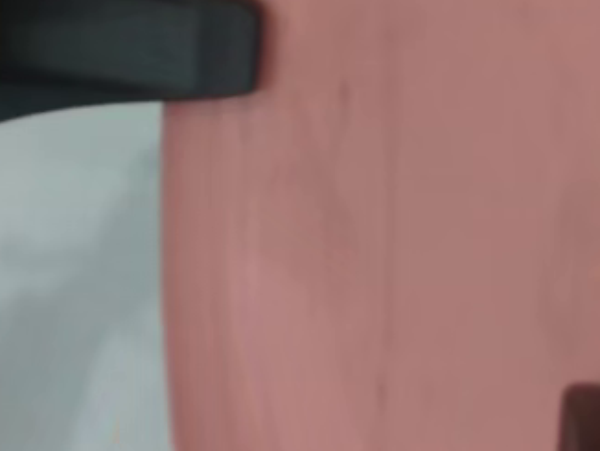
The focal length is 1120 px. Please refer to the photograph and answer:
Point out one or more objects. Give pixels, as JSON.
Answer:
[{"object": "plate", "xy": [540, 140]}]

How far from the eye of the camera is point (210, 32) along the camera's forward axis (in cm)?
26.6

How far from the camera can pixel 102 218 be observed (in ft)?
1.873

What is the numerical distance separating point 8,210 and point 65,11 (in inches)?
16.16

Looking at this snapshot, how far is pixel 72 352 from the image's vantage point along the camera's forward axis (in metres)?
0.557

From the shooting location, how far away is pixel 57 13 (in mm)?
252

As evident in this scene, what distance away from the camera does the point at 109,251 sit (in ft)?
1.833

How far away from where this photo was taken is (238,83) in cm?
27.2

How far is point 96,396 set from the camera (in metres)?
0.533

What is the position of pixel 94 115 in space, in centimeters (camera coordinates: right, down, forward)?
(-11.0, -6.0, 60.6)

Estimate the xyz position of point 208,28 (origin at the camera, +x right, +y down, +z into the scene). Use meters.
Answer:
(-0.022, -0.047, 0.265)

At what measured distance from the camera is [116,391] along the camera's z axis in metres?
0.521
